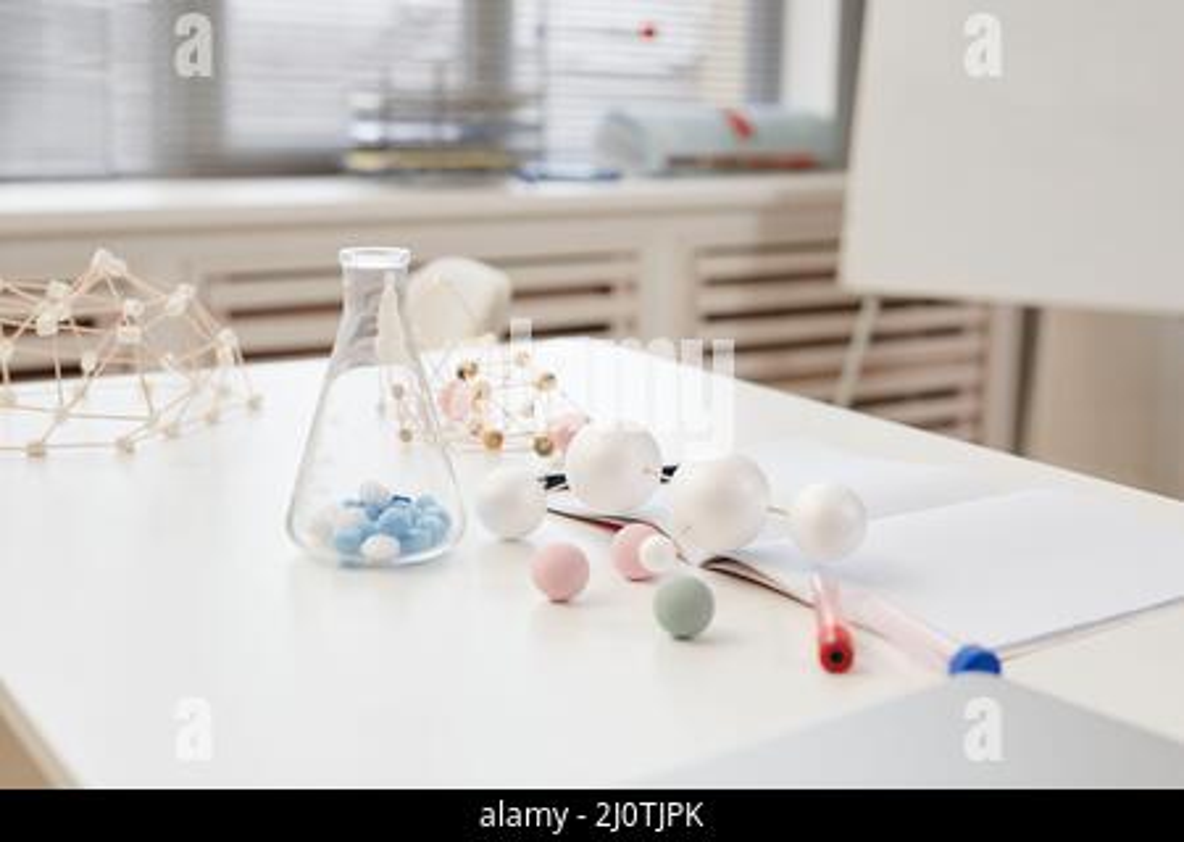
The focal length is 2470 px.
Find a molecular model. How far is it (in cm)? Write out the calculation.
Location: (495, 401)
Endpoints: (393, 385), (585, 417)
Size in the image = √((585 − 393)² + (417 − 385)²) = 195 px
Real size ≈ 11.3 cm
Depth = focal length × real size / size in the image = 2470 × 11.3 / 195 = 143.1 cm
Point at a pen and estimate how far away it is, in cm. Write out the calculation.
Location: (922, 638)
Endpoints: (848, 601), (998, 674)
Size in the image = √((998 − 848)² + (674 − 601)²) = 167 px
Real size ≈ 7.2 cm
Depth = focal length × real size / size in the image = 2470 × 7.2 / 167 = 106.5 cm
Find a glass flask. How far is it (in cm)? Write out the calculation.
Location: (374, 435)
Endpoints: (374, 248), (377, 564)
Size in the image = √((377 − 374)² + (564 − 248)²) = 316 px
Real size ≈ 14.9 cm
Depth = focal length × real size / size in the image = 2470 × 14.9 / 316 = 116.5 cm
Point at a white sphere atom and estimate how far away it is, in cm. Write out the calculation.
Location: (719, 503)
Endpoints: (674, 530), (764, 477)
Size in the image = √((764 − 674)² + (530 − 477)²) = 104 px
Real size ≈ 4.8 cm
Depth = focal length × real size / size in the image = 2470 × 4.8 / 104 = 114.0 cm
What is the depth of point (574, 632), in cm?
108.6
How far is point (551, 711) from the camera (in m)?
0.999
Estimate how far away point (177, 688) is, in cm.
101.6
